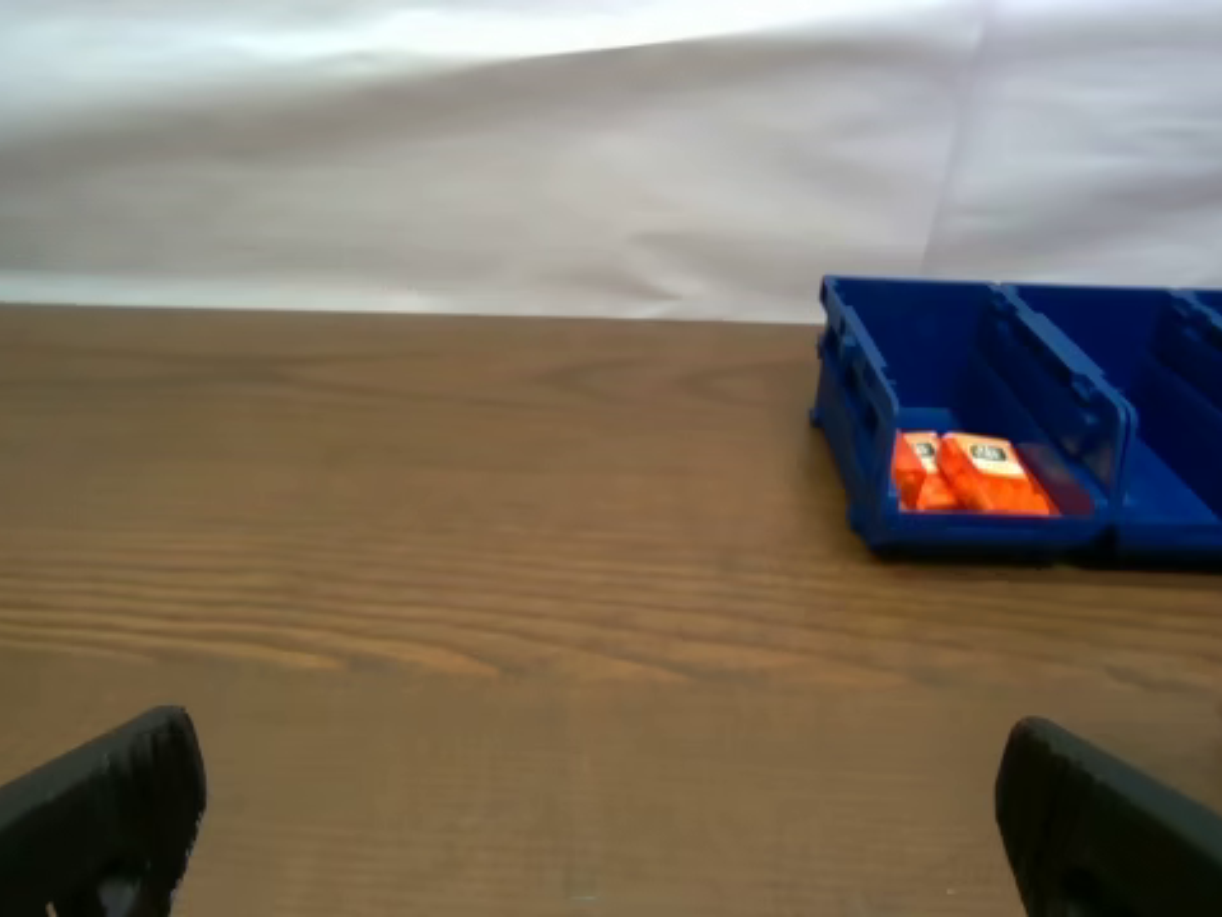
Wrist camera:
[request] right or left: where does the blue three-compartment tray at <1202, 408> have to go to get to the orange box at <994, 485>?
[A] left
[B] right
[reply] A
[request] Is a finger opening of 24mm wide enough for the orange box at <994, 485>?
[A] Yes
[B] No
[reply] B
